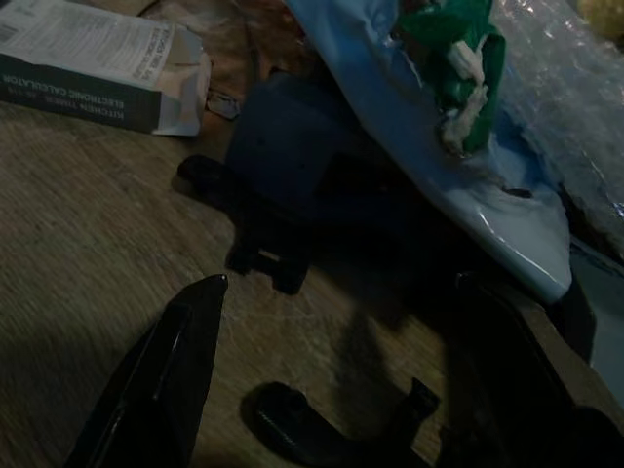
Input: Do you think the wooden worktop at x=69, y=214 or the surface at x=23, y=420 is closer to the camera?
Output: The surface at x=23, y=420 is the nearer one.
Input: Which is the more distant of the surface at x=34, y=80 and the surface at x=100, y=314?
Output: The surface at x=34, y=80 is further.
Input: I want to know how far the boxed calculator at x=97, y=69 is from the camera.
Output: Its depth is about 17.5 centimeters.
Input: How far off is the surface at x=359, y=341 from whoever took this picture?
Output: Looks like 14.6 centimeters.
Input: Depth estimate for the surface at x=30, y=145, please.
Output: 16.3 centimeters from the camera.
Input: What's the straight distance from the boxed calculator at x=97, y=69 over to the wooden worktop at x=69, y=214?
Output: About 7.1 centimeters apart.
